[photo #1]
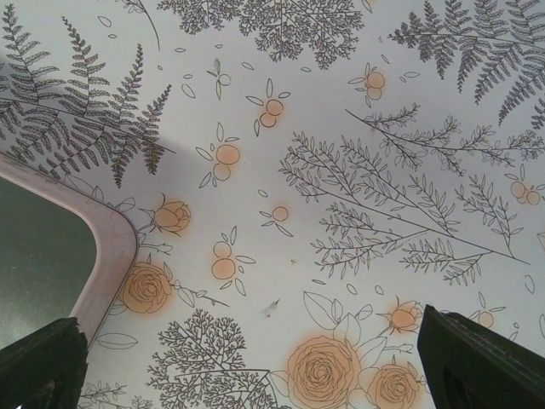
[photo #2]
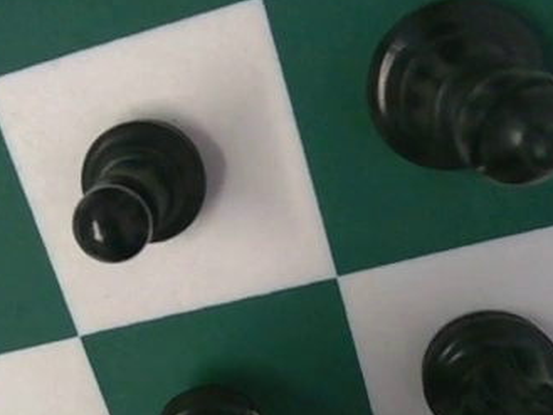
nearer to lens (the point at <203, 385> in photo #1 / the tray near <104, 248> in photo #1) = tray near <104, 248> in photo #1
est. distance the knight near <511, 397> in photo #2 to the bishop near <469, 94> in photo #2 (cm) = 3.9
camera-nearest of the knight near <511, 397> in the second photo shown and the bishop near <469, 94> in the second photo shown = bishop
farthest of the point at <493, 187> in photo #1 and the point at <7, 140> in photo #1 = point at <493, 187> in photo #1
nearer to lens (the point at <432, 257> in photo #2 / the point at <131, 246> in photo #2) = point at <131, 246> in photo #2
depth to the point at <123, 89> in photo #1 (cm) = 19.3
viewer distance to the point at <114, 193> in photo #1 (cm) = 18.9
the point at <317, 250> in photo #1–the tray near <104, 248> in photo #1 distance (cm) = 11.1
